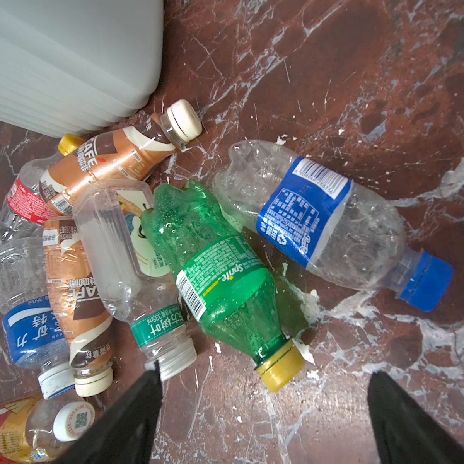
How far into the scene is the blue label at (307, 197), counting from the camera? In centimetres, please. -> Approximately 16.5 centimetres.
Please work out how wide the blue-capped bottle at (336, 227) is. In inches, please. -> Maybe 2.4 inches.
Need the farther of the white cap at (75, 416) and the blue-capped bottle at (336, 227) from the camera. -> The white cap is the more distant one.
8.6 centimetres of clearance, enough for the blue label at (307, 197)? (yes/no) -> Yes
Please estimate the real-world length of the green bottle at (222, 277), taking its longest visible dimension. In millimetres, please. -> 154 millimetres end to end.
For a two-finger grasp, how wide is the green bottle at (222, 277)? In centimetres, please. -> Looks like 5.5 centimetres.
